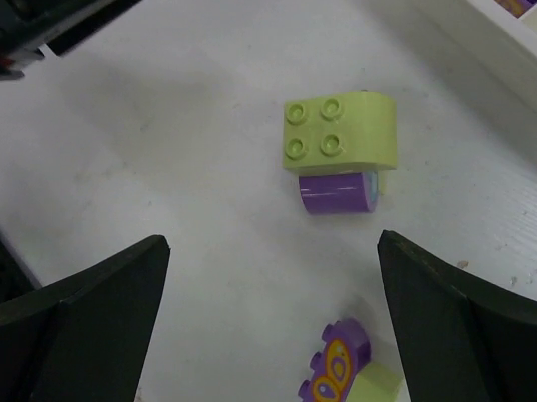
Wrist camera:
The side offset from the fingertips to the yellow-green brick at column 372, row 395 works out to 4.5 cm right.
Along where the gripper points, the separation between its tips and the green brick at column 337, row 133 is 4.3 cm.
The gap from the gripper tips to the purple studded brick at column 348, row 330 is around 8.4 cm.
The lateral correction needed for the green brick at column 337, row 133 is to the right.
